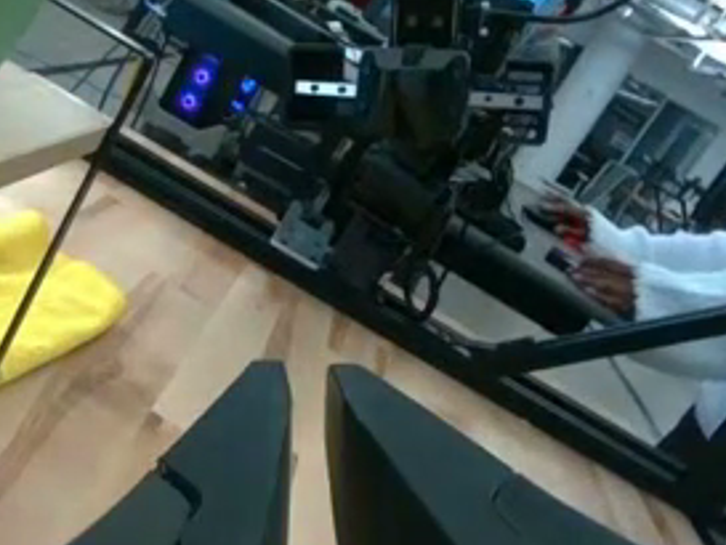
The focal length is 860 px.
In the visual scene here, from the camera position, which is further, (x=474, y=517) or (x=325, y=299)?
(x=325, y=299)

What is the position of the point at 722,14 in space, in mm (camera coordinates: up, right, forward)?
(1338, 1822, 4722)

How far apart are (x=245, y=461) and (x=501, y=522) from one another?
0.073 feet

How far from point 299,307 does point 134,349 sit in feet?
0.730

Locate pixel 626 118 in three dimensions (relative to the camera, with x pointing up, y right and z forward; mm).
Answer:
(817, 1355, 4768)

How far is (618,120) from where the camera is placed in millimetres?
4784

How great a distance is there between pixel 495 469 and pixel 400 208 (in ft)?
2.300

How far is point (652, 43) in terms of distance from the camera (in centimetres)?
476.5

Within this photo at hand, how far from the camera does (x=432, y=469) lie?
0.254ft

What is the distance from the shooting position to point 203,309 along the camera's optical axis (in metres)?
0.590

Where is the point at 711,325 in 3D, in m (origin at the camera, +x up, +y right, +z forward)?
(-0.047, 0.306, 0.826)

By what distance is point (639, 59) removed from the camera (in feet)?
15.731

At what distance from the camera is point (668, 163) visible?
4761 mm

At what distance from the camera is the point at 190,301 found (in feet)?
1.932

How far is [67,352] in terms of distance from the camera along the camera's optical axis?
1.490 feet

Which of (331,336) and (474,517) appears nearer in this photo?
(474,517)

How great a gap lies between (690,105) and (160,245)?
15.182 feet

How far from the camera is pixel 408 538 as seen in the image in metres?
0.073

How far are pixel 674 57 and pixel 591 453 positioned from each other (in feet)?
14.323

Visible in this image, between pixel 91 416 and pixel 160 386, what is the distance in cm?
6.3
